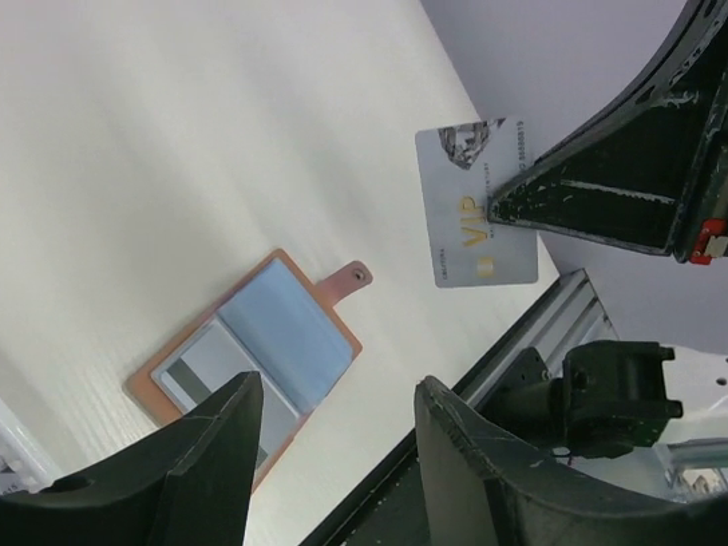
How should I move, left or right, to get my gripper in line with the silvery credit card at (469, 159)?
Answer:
right
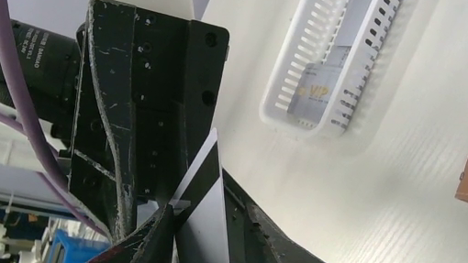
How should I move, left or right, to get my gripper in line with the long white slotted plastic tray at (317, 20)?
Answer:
right
